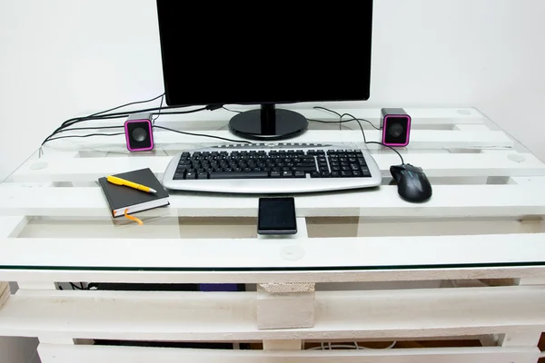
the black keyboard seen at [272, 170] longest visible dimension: 0.5 meters.
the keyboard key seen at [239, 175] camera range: 1.3 meters.
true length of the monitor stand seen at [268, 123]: 0.2 meters.
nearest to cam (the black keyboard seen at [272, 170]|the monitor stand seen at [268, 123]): The black keyboard.
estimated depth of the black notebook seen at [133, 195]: 1.3 meters.
